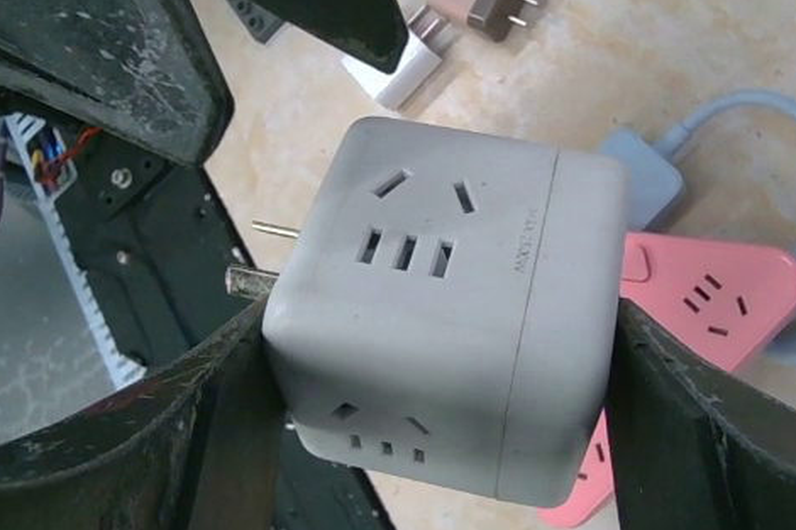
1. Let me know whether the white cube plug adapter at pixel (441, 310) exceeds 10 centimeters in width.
no
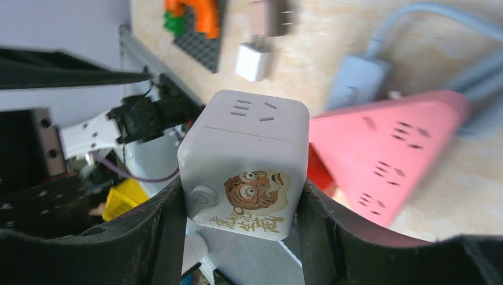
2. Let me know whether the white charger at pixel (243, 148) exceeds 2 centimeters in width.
yes
